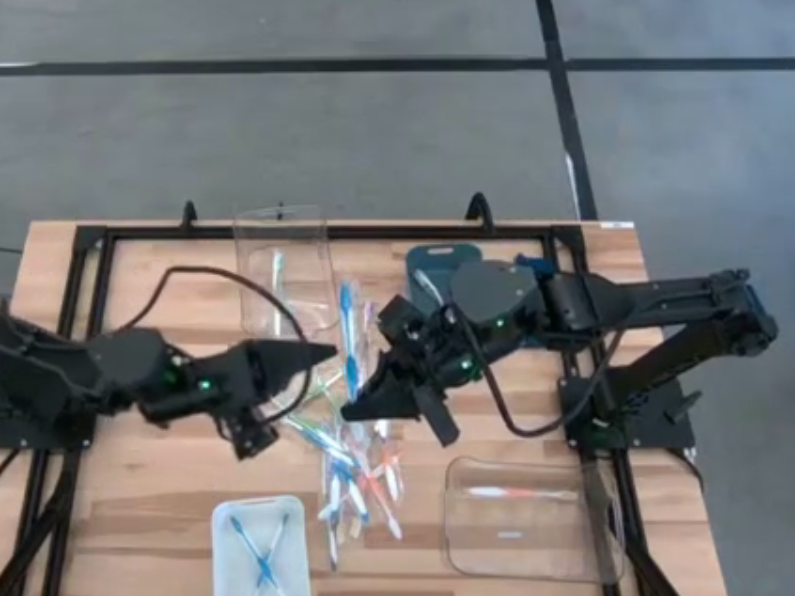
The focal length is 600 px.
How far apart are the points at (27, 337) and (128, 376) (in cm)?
17.9
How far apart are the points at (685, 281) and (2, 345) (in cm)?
71.3
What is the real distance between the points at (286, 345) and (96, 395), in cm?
20.7
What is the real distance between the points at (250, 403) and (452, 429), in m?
0.185
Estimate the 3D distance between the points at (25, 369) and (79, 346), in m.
0.267
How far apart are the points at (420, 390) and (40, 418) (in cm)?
62.9
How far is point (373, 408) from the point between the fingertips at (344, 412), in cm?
3.3
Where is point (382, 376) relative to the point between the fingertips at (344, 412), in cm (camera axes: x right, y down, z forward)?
4.0, -3.8, -0.4
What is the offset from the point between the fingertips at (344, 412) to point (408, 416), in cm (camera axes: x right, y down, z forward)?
6.5, 0.1, -1.8
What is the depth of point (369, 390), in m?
0.636
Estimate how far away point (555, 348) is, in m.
0.568
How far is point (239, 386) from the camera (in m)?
0.536
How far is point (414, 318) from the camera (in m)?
0.566
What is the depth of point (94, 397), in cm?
61.3
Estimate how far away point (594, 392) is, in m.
0.914
